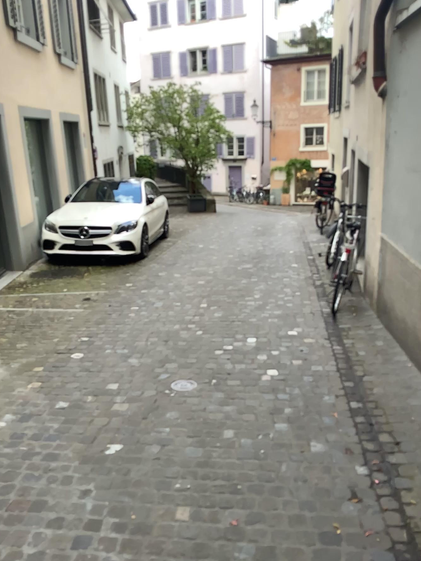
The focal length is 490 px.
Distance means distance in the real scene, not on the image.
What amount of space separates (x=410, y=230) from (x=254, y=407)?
6.39 ft

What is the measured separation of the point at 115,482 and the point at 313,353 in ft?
7.04

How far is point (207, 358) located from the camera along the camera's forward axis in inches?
162

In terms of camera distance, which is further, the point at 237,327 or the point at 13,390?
the point at 237,327

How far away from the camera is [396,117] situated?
416 cm

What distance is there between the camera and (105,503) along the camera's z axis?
233 centimetres

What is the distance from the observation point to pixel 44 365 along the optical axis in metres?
4.05

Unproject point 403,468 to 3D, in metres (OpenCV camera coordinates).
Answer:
(0.99, 0.96, 2.53)

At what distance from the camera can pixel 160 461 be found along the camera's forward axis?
105 inches

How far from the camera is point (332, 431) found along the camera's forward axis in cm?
293

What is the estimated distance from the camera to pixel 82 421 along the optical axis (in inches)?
122

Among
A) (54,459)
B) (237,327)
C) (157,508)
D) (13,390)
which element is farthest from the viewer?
(237,327)

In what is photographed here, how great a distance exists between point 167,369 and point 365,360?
1.57m

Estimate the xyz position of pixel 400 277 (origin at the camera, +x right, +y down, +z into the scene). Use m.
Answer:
(1.61, -0.02, 4.16)

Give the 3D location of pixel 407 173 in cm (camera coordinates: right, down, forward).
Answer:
(160, -86, 397)

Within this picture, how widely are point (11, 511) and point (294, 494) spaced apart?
4.36ft

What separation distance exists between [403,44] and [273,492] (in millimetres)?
3472

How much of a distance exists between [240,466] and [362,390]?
47.8 inches

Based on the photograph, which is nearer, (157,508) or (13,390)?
(157,508)

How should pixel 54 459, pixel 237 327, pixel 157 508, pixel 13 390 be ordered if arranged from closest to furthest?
pixel 157 508
pixel 54 459
pixel 13 390
pixel 237 327

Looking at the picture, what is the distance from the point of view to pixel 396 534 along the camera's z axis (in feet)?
6.89

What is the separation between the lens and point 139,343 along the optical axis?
449cm
